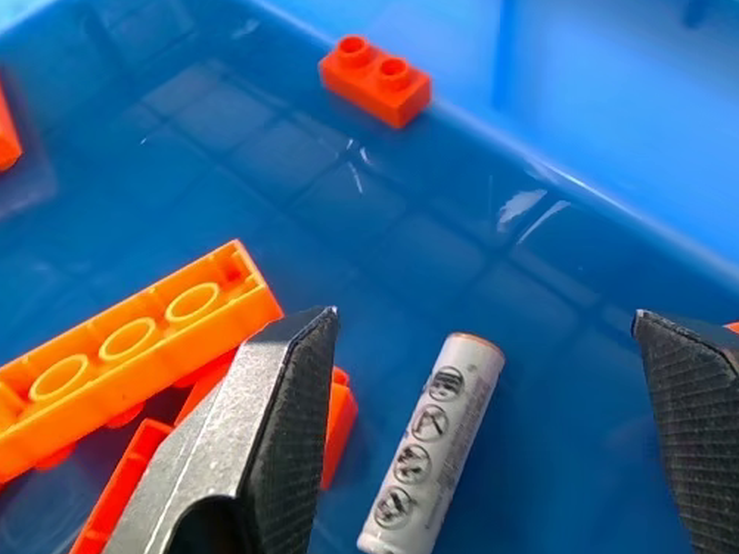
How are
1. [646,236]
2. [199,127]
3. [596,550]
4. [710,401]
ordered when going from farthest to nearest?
[199,127] > [646,236] > [596,550] > [710,401]

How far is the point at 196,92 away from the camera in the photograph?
0.650ft

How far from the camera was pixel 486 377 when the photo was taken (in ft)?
0.421

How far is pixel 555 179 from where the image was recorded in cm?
16.3

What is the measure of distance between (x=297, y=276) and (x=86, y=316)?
0.057 m

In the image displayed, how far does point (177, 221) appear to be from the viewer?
0.565ft

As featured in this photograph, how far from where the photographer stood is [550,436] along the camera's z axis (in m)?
0.127

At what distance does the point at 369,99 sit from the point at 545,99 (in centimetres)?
5.3

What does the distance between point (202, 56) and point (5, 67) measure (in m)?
0.070

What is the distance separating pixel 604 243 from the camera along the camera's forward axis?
0.151m

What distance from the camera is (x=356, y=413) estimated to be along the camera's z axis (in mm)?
135

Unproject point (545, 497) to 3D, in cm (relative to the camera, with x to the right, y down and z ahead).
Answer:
(3.7, 4.7, 12.1)

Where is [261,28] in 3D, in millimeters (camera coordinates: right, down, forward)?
(-38, -87, 209)

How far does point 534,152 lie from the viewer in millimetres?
168

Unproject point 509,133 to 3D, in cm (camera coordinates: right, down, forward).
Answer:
(4.2, -4.3, 17.2)

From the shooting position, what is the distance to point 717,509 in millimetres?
72

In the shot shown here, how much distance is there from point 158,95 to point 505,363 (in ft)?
0.477

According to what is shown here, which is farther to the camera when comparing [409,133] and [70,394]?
[409,133]

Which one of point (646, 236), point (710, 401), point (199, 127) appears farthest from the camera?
point (199, 127)

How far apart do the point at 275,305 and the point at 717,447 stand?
9.4 cm

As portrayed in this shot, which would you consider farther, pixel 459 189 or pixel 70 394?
pixel 459 189

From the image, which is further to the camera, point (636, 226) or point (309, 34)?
point (309, 34)

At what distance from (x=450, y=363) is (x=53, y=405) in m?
0.086
